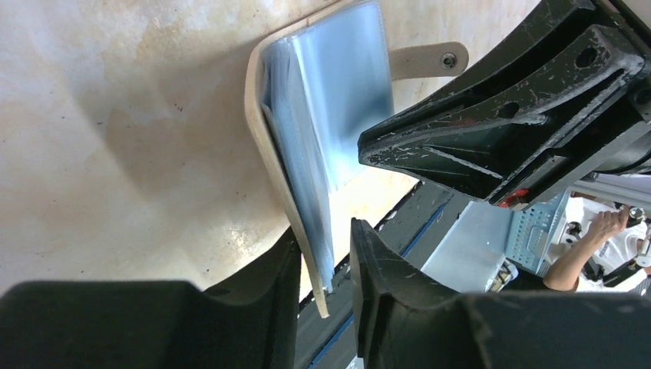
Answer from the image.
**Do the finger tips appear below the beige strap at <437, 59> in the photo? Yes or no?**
yes

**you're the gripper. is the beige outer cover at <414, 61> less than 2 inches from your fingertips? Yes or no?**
no

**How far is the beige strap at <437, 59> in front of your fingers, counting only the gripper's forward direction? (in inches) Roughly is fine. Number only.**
4

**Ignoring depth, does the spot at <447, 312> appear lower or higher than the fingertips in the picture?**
lower

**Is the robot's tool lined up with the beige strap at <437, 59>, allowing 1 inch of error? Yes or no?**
no

